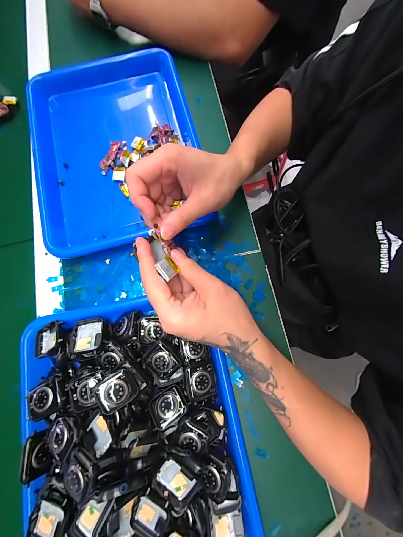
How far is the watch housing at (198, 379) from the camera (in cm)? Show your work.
Endpoints: (200, 361), (200, 401)
True size: about 4.8 cm
Size in pixels = 401 - 361 = 40 px
Focal length: about 210 px
Distance = focal length * true size / size in pixels = 210 * 4.8 / 40 = 25.2 cm
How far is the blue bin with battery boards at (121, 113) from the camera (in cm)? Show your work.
Endpoints: (90, 62), (131, 243)
True size: about 30.8 cm
Size in pixels = sqrt((131 - 90)^2 + (243 - 62)^2) = 186 px
Distance = focal length * true size / size in pixels = 210 * 30.8 / 186 = 34.8 cm
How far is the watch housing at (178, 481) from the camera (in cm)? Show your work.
Endpoints: (159, 468), (191, 498)
True size: about 4.6 cm
Size in pixels = sqrt((191 - 159)^2 + (498 - 468)^2) = 44 px
Distance = focal length * true size / size in pixels = 210 * 4.6 / 44 = 22.0 cm
